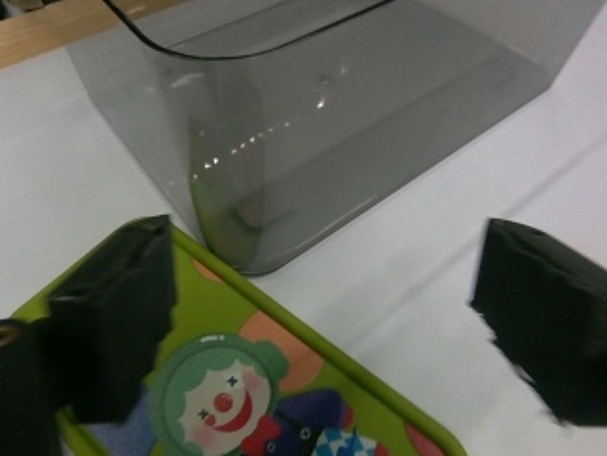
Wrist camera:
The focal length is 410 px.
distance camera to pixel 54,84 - 0.229 m
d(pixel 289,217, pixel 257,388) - 0.057 m
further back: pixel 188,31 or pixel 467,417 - Pixel 188,31
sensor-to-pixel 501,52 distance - 0.161 m
